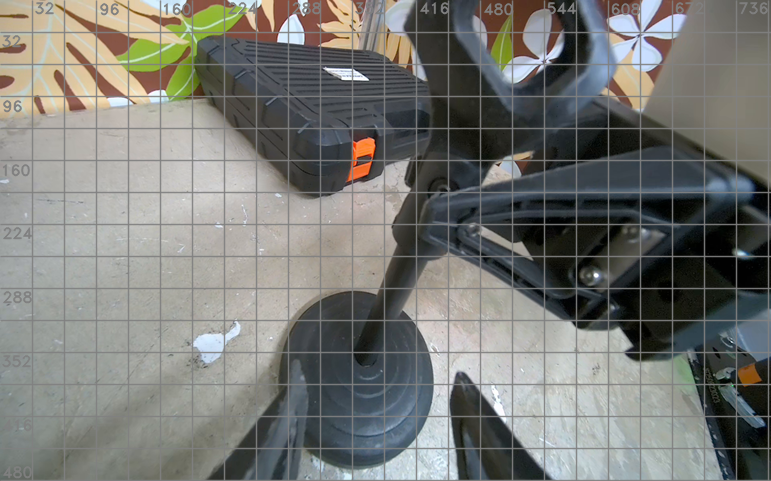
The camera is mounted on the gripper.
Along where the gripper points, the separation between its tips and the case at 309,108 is 0.263 meters.
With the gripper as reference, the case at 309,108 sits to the left.
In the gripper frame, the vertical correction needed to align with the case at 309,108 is 0.071 meters up.
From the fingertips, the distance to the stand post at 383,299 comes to 0.047 meters.
